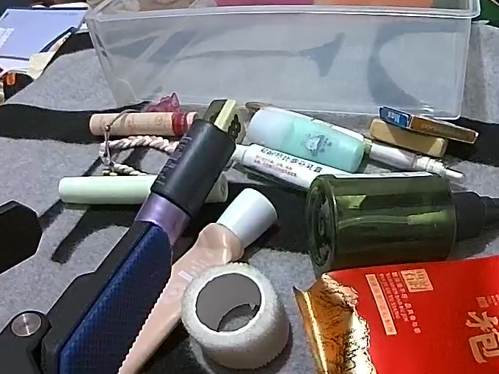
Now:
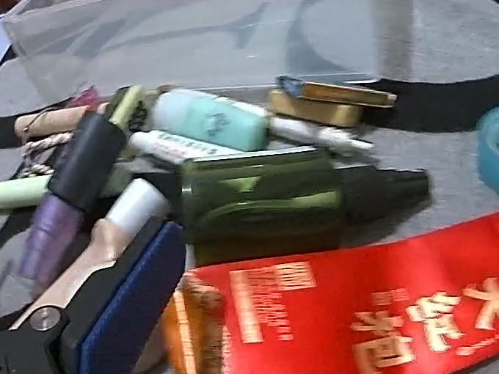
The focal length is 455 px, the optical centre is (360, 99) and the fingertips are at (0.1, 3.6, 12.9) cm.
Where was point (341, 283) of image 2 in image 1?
[452, 288]
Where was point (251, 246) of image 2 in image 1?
[376, 254]
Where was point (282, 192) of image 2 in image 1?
[404, 210]
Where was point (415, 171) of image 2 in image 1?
out of view
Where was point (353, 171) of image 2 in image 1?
[458, 196]
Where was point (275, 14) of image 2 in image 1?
[353, 46]
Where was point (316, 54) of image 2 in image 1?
[399, 89]
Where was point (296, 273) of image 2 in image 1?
[417, 278]
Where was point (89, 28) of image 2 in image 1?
[160, 36]
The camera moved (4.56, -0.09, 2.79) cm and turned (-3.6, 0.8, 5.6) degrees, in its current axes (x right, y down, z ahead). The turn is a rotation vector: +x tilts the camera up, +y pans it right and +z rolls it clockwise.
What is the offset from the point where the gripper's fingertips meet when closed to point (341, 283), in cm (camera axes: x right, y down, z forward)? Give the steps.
Match in image 1: (452, 288)
Lens distortion: too large to triangulate
Depth by eye ≈ 13.8 cm
Right of the camera ≈ -0.6 cm
Down from the camera ≈ 5.9 cm
Offset = (right, down, depth) − fingertips = (-0.6, 5.9, 13.8) − (0.1, 3.6, 12.9) = (-0.7, 2.3, 0.9) cm
Is that point where the fingertips would close? no
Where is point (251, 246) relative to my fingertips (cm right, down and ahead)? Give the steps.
Match in image 1: (376, 254)
Lens distortion: large, but it has little effect on this depth
With the camera's turn undone = (376, 254) rotated by (3.6, -0.8, -5.6) degrees = (383, 221)
Shift in x = 383 − 251 = 132 px
Pixels from centre = 383 − 360 = 23 px
Depth = (focal length × move right − pixels from centre × move ahead) ÷ shift = (455 × 4.56 − 23 × 2.79) ÷ 132 = (2074.8 − 64.17) ÷ 132 = 2010.63 ÷ 132 = 15.2 cm
Right of the camera ≈ -3.9 cm
Down from the camera ≈ 5.2 cm
Offset = (right, down, depth) − fingertips = (-3.9, 5.2, 15.2) − (0.1, 3.6, 12.9) = (-4.0, 1.6, 2.3) cm
Is that point where the fingertips would close? no
